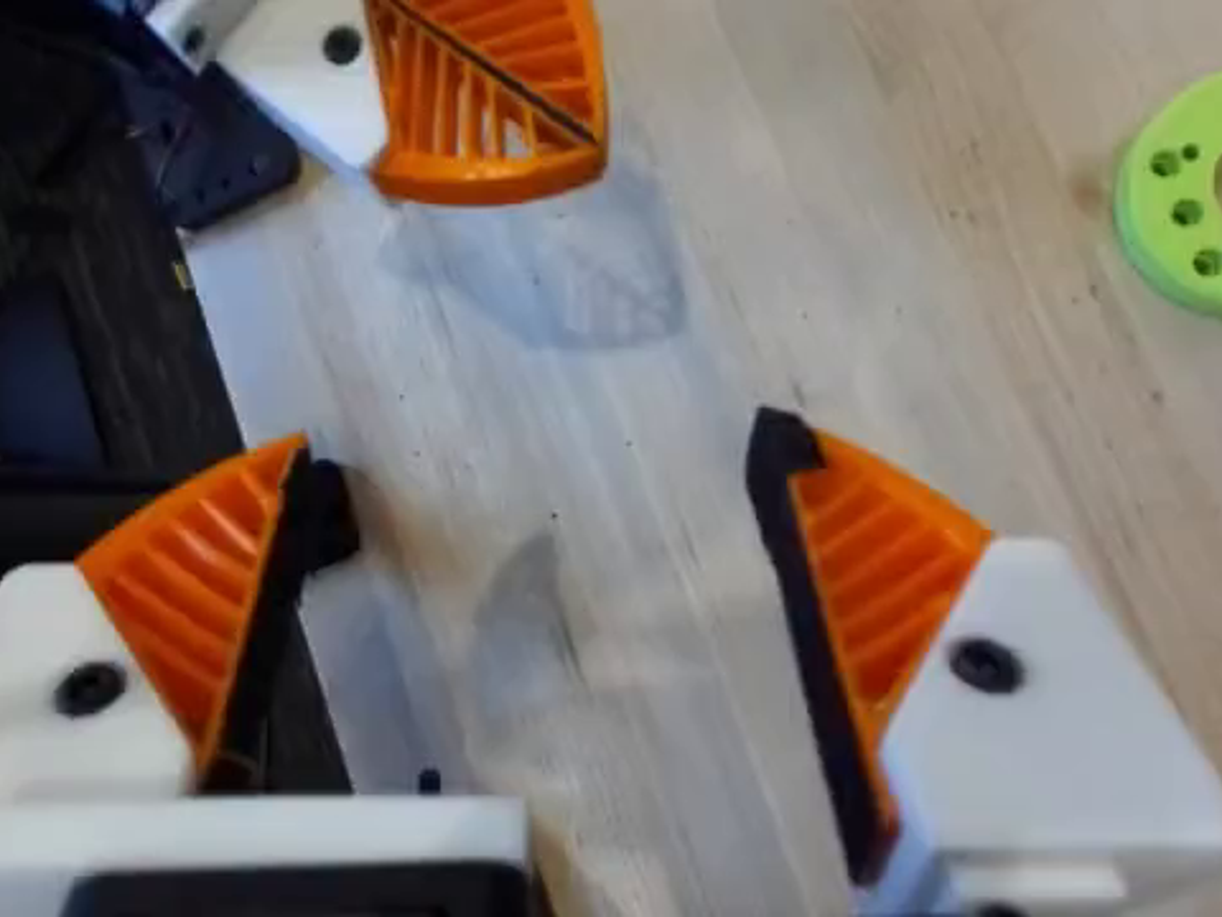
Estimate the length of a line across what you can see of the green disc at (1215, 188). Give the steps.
True size: about 8.5 cm
Endpoints: (1215, 75), (1215, 314)
Apparent size = 314 - 75 = 239 px
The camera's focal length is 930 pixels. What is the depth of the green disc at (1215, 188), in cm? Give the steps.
Distance from the camera = focal length * true size / apparent size = 930 * 8.5 / 239 = 33.1 cm
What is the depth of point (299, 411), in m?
0.431
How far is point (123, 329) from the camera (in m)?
1.366
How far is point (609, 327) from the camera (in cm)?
39.7
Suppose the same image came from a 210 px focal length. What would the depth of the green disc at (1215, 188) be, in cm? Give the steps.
Distance from the camera = focal length * true size / apparent size = 210 * 8.5 / 239 = 7.5 cm
